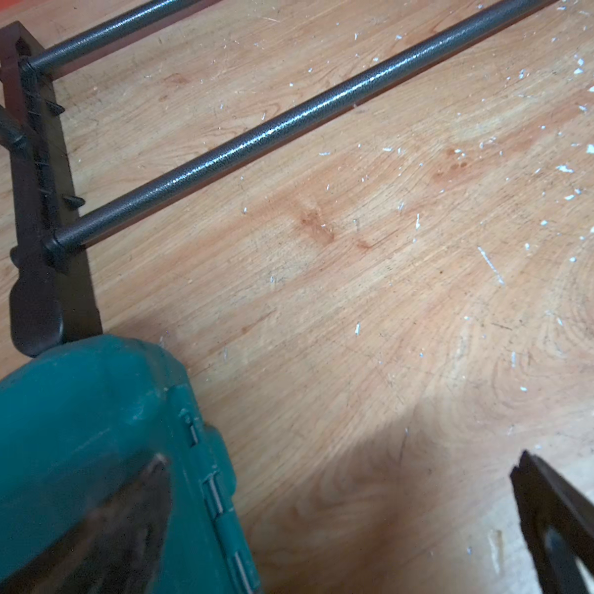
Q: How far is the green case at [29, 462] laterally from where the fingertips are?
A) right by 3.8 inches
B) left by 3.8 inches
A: B) left by 3.8 inches
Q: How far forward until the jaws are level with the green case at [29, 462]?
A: 0.4 inches
